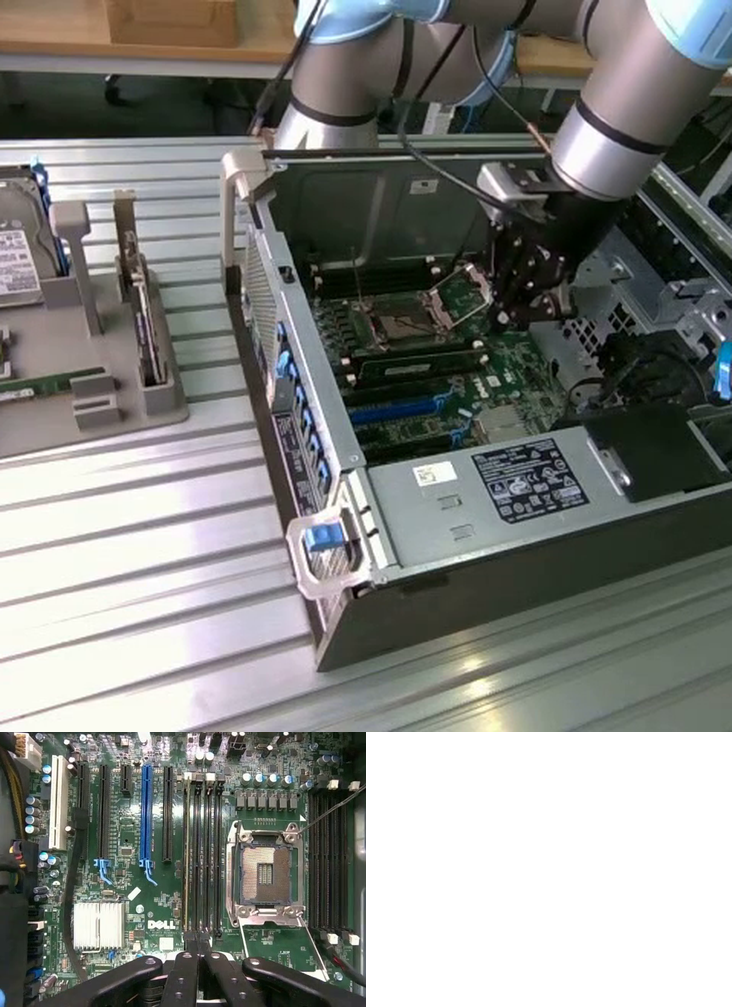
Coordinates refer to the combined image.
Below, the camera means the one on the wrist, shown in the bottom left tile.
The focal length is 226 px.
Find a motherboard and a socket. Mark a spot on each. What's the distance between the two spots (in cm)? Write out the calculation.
Motherboard: at (148, 904), depth ~ 21.7 cm
Socket: at (265, 872), depth ~ 21.9 cm
Gap across the image ~ 11.8 cm
Depth gap = 21.9 - 21.7 = 0.2 cm
Total distance = sqrt(gap across the image**2 + depth gap**2) = sqrt(11.8**2 + 0.2**2) = 11.8 cm
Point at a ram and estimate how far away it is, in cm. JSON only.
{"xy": [186, 846], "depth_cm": 21.7}
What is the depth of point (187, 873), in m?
0.22
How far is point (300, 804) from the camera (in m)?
0.22
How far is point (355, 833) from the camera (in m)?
0.22
